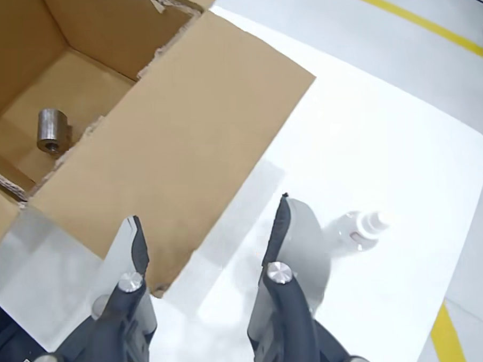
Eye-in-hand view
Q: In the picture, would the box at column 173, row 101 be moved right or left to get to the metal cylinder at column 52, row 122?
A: left
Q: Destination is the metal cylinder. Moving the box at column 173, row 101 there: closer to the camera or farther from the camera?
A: farther
